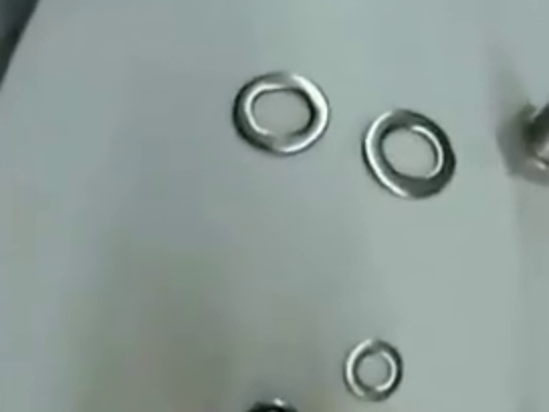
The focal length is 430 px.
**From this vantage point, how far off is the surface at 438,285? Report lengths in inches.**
5.3 in

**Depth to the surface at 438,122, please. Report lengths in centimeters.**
15.7 cm

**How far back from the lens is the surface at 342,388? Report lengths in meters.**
0.122 m

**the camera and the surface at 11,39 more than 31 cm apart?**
no

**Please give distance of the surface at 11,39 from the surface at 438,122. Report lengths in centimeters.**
21.4 cm

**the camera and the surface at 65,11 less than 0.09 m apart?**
no

